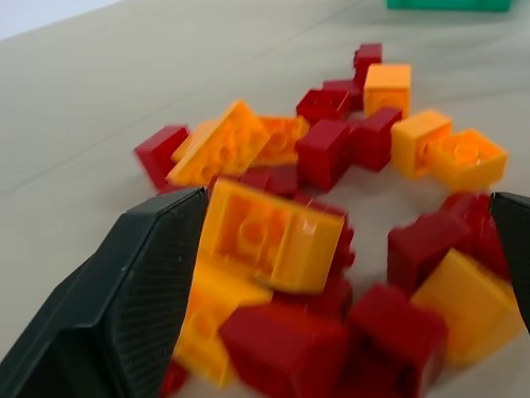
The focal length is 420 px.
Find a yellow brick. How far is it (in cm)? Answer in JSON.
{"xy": [273, 234], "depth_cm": 15.9}
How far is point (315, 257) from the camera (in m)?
0.154
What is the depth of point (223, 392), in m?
0.147
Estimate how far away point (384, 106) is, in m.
0.280
